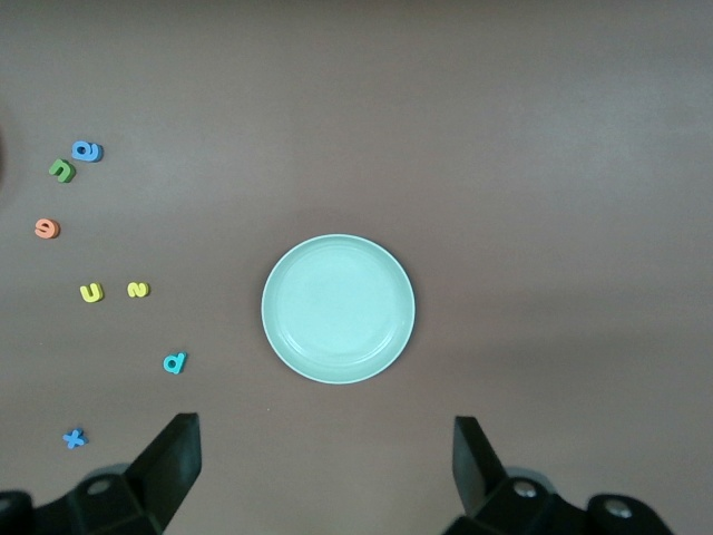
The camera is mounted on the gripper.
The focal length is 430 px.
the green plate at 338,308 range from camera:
58 centimetres
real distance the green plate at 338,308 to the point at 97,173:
36 centimetres
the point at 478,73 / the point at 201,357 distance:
52 centimetres
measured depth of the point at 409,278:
58 centimetres
